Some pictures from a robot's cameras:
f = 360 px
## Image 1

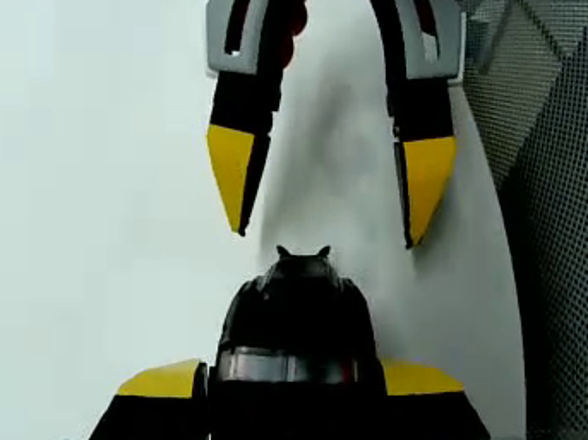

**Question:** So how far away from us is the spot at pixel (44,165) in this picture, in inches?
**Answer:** ~8.6 in.

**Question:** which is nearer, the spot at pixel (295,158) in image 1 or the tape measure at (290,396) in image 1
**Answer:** The tape measure at (290,396) in image 1.

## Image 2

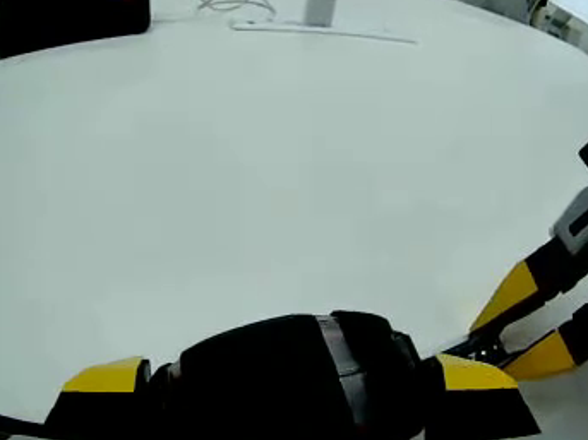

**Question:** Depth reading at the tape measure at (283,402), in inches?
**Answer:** ~2.7 in.

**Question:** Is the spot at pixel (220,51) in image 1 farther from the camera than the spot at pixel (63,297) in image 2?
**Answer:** No.

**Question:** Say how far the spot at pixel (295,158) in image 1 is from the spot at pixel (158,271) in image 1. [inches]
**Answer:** ~4.0 in.

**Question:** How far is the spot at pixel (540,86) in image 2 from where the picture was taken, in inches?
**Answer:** ~20.6 in.

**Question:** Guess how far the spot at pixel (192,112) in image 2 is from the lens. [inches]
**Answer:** ~11.3 in.

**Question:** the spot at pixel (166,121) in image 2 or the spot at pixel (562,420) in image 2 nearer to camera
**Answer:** The spot at pixel (562,420) in image 2.

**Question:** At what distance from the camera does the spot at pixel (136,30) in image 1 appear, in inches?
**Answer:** ~11.2 in.

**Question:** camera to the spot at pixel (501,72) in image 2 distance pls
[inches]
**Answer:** ~20.2 in.

